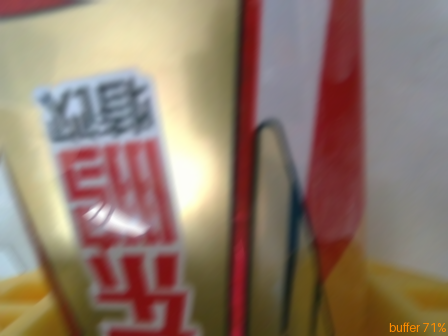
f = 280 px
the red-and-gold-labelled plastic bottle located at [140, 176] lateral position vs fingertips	0.7 inches to the left
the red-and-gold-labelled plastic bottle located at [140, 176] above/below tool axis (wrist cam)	1.8 inches up
